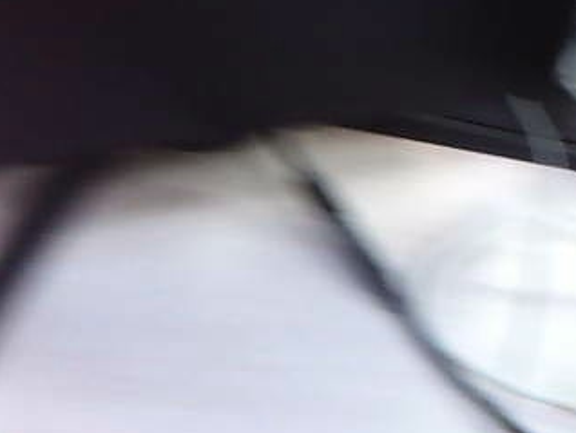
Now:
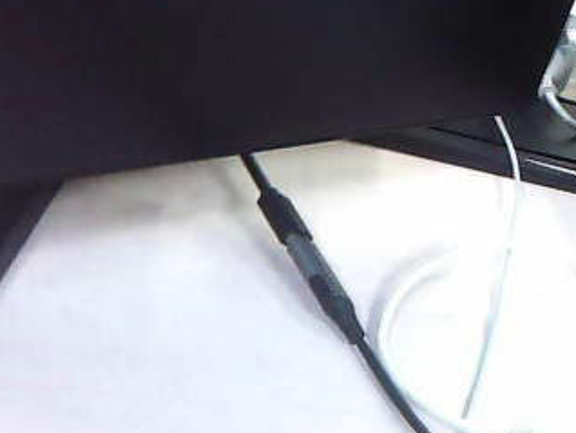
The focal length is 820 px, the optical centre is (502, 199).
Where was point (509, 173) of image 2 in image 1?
[543, 159]
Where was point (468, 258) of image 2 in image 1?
[506, 236]
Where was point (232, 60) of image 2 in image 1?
[264, 33]
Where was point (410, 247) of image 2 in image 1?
[448, 227]
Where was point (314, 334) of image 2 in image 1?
[356, 304]
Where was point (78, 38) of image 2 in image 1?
[115, 6]
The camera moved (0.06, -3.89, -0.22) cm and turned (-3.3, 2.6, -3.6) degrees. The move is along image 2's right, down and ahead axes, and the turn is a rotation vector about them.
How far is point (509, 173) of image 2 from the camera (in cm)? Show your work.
In image 1: (543, 159)
Lens distortion: small
With the camera's turn undone = (543, 159) rotated by (3.3, -2.6, 3.6) degrees = (510, 113)
Parallax in y = 113 − 173 = -60 px
Pixels from centre = 113 − 199 = -86 px
Depth = (focal length × move down − pixels from centre × move ahead) ÷ parallax = (820 × (-3.89) − (-86) × (-0.22)) ÷ (-60) = (-3189.8 − 18.92) ÷ (-60) = -3208.72 ÷ (-60) = 53.5 cm
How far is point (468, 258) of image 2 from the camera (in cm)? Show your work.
In image 1: (506, 236)
Lens distortion: small
With the camera's turn undone = (506, 236) rotated by (3.3, -2.6, 3.6) degrees = (468, 188)
Parallax in y = 188 − 258 = -70 px
Pixels from centre = 188 − 199 = -11 px
Depth = (focal length × move down − pixels from centre × move ahead) ÷ parallax = (820 × (-3.89) − (-11) × (-0.22)) ÷ (-70) = (-3189.8 − 2.42) ÷ (-70) = -3192.22 ÷ (-70) = 45.6 cm
